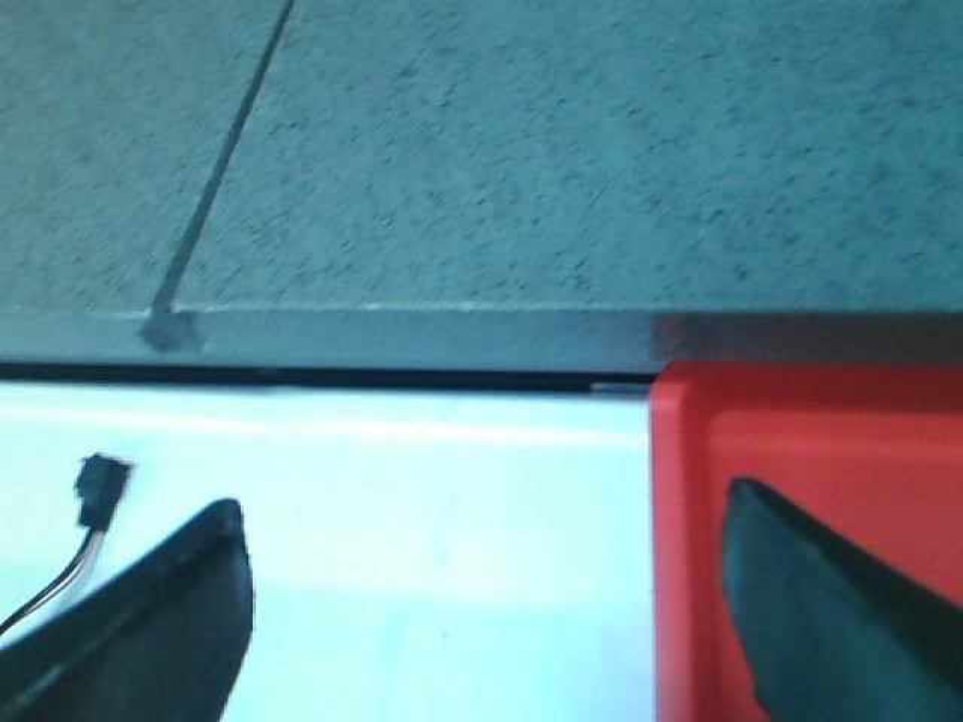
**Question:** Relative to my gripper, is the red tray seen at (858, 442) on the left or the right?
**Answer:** Right for the red tray seen at (858, 442).

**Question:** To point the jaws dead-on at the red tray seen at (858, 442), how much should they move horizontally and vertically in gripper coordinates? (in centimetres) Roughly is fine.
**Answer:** It's 16 centimetres right and 8 centimetres down.

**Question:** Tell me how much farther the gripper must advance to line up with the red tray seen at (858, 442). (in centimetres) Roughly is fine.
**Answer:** About 19 centimetres along the axis.

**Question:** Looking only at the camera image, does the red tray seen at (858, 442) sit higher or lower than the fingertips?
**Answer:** The red tray seen at (858, 442) is higher in the camera image.

